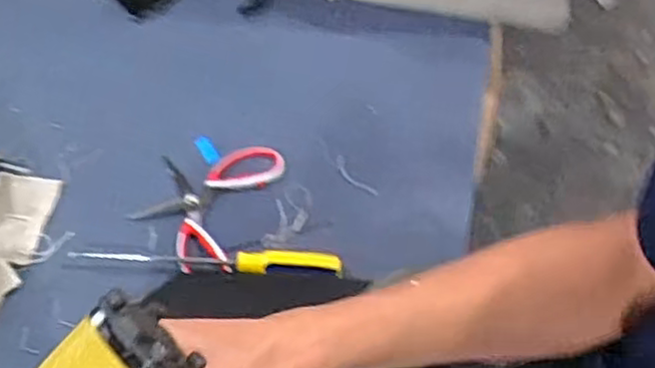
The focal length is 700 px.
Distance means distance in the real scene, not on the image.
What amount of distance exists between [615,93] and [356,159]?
44.59 inches

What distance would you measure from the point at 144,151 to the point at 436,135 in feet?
1.198

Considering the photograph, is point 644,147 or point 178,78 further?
point 644,147

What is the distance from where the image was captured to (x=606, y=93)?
5.784 ft

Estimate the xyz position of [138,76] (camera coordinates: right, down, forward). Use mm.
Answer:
(-241, -137, 883)

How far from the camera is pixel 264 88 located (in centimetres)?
88.7

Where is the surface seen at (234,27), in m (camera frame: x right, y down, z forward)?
(-0.124, -0.209, 0.935)

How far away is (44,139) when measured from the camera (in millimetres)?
856

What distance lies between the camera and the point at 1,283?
0.724m

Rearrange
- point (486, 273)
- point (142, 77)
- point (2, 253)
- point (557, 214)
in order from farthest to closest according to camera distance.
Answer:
point (557, 214)
point (142, 77)
point (2, 253)
point (486, 273)

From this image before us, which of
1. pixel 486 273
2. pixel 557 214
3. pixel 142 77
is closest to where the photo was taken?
pixel 486 273

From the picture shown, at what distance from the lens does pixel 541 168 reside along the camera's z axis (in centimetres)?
174.7

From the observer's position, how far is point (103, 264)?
2.538ft

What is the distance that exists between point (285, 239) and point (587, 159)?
1.156 metres

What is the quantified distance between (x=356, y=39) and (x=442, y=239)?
28.8cm

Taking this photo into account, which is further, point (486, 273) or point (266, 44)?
point (266, 44)

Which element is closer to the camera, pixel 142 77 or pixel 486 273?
pixel 486 273

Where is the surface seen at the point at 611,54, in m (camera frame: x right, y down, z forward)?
(0.699, -0.319, 1.777)

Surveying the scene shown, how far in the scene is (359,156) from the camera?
872 mm

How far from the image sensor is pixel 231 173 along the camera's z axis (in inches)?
33.21

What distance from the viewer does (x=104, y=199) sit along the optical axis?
828 millimetres

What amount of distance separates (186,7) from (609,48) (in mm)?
1215

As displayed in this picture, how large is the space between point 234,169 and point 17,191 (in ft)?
0.851
